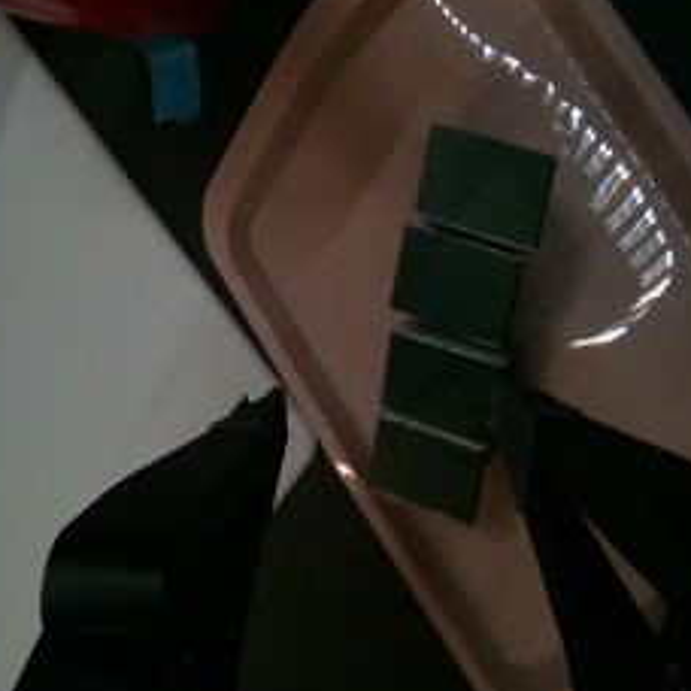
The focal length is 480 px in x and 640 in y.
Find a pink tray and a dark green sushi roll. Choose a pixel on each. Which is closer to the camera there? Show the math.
Pink tray: pixel (534, 598), depth ≈ 19.3 cm
Dark green sushi roll: pixel (453, 322), depth ≈ 15.4 cm
Compare the depths: 15.4 < 19.3
Answer: dark green sushi roll
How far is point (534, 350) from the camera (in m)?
0.180
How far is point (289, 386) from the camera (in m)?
0.199
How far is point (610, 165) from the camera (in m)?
0.163
